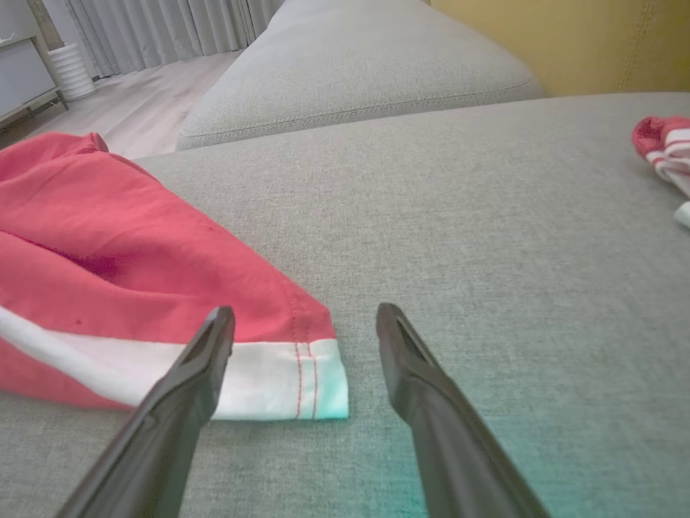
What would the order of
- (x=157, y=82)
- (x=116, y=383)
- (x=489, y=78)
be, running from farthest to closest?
(x=157, y=82), (x=489, y=78), (x=116, y=383)

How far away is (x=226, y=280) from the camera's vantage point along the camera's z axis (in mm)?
134

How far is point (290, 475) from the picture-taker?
105mm

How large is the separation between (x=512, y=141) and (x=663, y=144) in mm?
82

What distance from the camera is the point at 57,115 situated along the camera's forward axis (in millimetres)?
2373

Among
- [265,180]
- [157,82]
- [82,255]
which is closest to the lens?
[82,255]

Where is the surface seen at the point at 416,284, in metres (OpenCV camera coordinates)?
(0.031, 0.011, 0.160)

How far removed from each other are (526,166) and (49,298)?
259 millimetres

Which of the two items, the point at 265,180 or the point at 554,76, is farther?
the point at 554,76

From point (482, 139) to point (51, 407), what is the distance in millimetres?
297

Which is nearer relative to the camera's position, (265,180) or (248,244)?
(248,244)

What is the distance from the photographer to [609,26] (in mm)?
465

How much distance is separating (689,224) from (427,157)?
0.138m

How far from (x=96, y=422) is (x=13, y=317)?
53 millimetres

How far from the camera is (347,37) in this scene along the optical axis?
713mm

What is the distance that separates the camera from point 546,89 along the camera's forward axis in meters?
0.580

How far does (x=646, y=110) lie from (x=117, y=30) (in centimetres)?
409.5

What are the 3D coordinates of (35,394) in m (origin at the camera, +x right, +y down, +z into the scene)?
(-0.124, 0.054, 0.123)

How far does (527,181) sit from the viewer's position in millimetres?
217

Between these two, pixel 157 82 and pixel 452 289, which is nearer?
pixel 452 289

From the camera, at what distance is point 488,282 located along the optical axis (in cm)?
15.8

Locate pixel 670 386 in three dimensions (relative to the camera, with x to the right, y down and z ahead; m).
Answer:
(0.105, 0.041, 0.121)

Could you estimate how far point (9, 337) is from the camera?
0.387 ft
